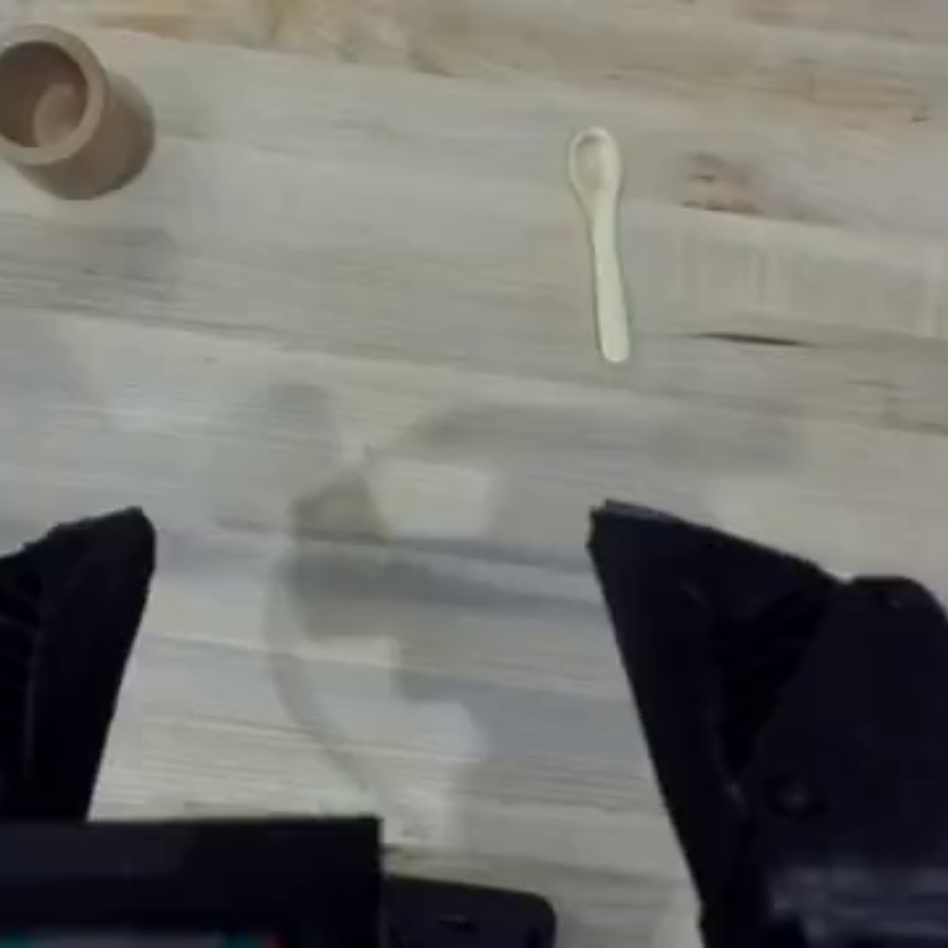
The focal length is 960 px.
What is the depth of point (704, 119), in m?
0.459
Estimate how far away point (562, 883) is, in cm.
46.6
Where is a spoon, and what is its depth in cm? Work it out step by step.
Position in the image: (601, 238)
Opposite edges: (593, 127), (603, 359)
Span in the image = sqrt((603 - 593)^2 + (359 - 127)^2) = 232 px
Physical span: about 11.0 cm
Distance = focal length * physical span / span in the image = 960 * 11.0 / 232 = 45.5 cm
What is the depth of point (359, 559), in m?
0.461
